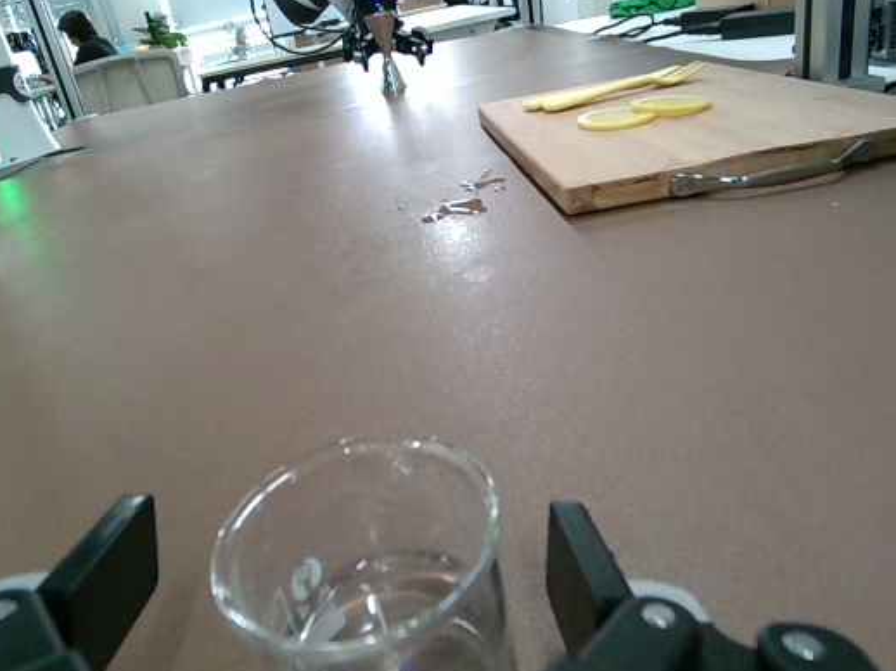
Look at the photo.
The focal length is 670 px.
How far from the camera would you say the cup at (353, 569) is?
176 millimeters
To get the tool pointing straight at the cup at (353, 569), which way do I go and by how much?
left: 2 millimeters, down: 20 millimeters
